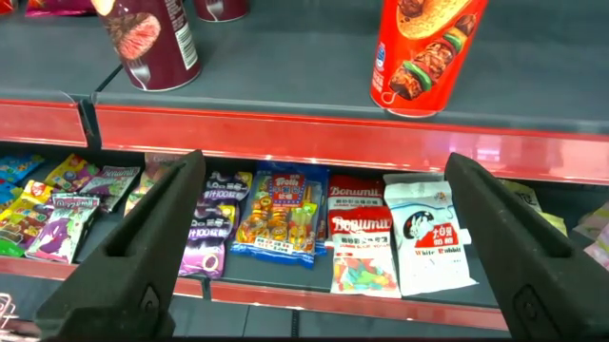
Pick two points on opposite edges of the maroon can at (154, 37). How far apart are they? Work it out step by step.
Physical size ≈ 6.3 cm
Edges: (115, 49), (189, 27)
Apparent size = √((189 - 115)² + (49 - 27)²) = 77 px
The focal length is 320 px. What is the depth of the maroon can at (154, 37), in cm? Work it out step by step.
Depth = focal length · physical size / apparent size = 320 · 6.3 / 77 = 26.2 cm
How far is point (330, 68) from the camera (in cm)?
29.8
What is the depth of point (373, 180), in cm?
70.0
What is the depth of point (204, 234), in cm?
62.1
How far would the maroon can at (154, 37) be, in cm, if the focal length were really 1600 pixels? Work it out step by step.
Depth = focal length · physical size / apparent size = 1600 · 6.3 / 77 = 130.9 cm
